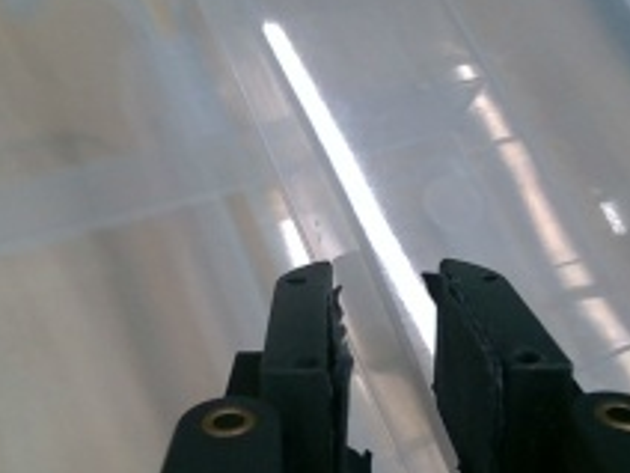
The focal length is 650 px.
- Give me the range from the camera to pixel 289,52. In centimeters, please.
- 36.7 cm
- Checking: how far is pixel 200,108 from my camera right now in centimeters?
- 33.7 cm
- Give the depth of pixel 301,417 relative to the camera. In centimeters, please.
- 7.4 cm
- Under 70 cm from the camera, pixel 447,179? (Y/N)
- Y
